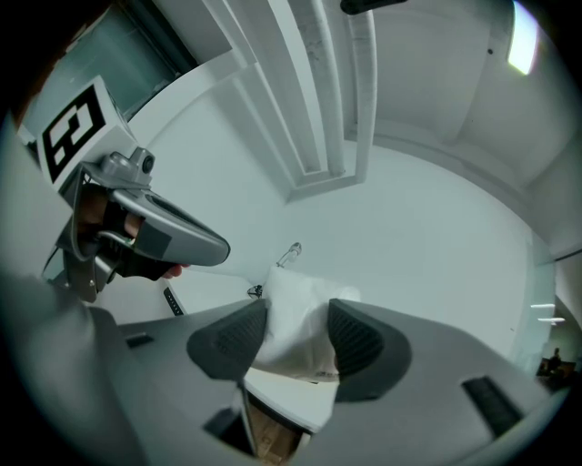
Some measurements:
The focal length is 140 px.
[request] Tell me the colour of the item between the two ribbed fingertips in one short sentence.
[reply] The item between the fingertips is white.
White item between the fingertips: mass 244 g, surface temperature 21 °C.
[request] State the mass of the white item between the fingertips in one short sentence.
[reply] The white item has a mass of 244 g.
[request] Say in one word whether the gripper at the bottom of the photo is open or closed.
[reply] Open
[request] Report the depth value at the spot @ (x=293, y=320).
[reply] approximately 105 millimetres
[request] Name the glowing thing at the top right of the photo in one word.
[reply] Light
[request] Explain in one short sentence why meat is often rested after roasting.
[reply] Resting lets the juices redistribute so the meat stays moist when it is cut.
